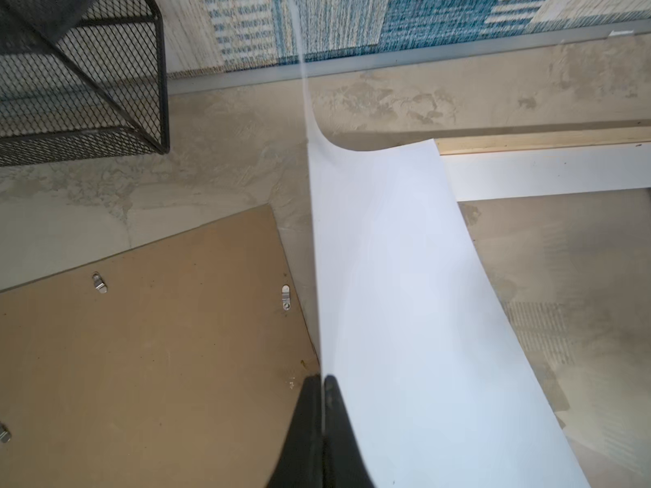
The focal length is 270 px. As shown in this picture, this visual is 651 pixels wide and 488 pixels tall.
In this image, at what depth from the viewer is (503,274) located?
0.30 meters

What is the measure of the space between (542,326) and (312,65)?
1.254ft

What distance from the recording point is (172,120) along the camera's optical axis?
30.4 centimetres

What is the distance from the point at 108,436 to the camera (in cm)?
24.9

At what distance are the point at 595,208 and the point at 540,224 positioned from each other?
70 millimetres

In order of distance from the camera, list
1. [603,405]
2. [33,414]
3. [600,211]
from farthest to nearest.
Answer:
[600,211]
[603,405]
[33,414]

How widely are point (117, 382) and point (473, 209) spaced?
397mm

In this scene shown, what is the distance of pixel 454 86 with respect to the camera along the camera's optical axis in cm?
33.1

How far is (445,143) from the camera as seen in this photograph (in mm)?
317

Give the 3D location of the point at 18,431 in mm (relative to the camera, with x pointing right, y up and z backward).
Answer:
(-279, -159, -245)

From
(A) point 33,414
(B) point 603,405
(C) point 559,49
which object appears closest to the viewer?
(A) point 33,414

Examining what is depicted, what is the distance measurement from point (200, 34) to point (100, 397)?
357mm

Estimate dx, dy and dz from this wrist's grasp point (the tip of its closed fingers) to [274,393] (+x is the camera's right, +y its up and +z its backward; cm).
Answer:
(-4.7, -8.4, -16.7)

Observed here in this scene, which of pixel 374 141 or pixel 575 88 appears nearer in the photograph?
pixel 374 141

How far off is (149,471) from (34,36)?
0.31 m

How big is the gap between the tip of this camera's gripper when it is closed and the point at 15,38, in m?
0.19

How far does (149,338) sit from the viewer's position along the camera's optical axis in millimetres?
264

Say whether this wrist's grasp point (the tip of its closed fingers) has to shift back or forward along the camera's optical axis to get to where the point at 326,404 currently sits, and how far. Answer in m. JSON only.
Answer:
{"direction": "back", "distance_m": 0.017}

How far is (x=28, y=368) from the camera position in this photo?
25.3 centimetres

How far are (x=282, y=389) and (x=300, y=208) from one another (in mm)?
170

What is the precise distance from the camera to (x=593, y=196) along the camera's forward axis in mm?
318

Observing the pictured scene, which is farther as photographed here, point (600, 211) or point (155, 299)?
point (600, 211)

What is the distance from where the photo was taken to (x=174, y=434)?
251 millimetres

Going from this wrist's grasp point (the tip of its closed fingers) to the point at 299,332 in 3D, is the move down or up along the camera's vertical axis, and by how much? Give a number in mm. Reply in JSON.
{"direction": "down", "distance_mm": 33}

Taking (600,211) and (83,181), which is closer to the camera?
(83,181)

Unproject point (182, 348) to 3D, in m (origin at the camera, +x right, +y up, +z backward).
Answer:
(-0.138, -0.094, -0.264)

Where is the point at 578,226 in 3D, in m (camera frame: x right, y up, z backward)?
(0.283, 0.019, -0.311)
